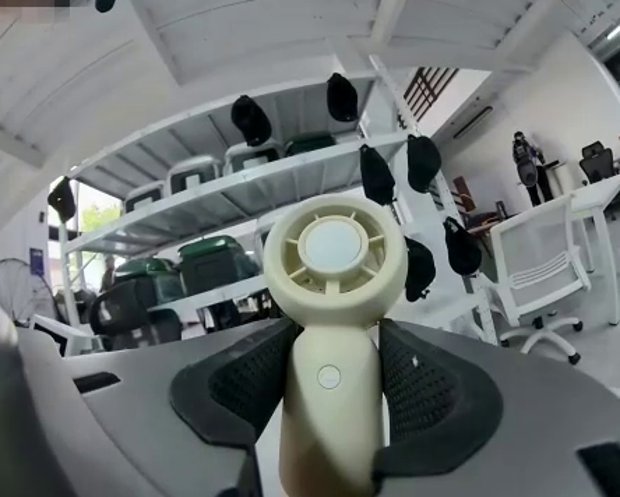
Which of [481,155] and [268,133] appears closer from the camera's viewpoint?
[268,133]

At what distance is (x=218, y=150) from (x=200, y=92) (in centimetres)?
80.0

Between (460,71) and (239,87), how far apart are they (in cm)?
341.5

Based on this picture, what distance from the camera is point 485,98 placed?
2.413 m

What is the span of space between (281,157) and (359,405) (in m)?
1.053

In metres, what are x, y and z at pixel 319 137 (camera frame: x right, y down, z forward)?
(0.039, -0.583, 1.014)

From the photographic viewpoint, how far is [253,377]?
78mm

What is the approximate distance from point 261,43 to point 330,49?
2.008 feet

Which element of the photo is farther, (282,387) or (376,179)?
(376,179)

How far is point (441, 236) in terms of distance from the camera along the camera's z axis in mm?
1216

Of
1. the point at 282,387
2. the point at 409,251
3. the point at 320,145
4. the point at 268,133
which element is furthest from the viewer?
the point at 320,145

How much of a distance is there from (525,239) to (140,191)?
1935 mm

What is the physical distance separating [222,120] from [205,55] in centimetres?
107.1

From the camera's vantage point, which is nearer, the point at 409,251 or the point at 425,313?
the point at 409,251

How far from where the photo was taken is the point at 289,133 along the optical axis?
1231 millimetres

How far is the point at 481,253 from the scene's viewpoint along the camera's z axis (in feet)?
2.402

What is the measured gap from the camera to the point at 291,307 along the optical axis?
96 mm

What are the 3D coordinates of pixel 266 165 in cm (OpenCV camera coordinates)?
(-18.4, -33.3, 81.1)

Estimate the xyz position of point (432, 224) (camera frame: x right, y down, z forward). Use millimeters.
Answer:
(515, -94, 799)

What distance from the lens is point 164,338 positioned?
640 millimetres

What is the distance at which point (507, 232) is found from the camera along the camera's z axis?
0.694m

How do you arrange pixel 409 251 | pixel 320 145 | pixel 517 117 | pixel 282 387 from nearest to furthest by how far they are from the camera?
1. pixel 282 387
2. pixel 409 251
3. pixel 320 145
4. pixel 517 117

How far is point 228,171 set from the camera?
0.939 m
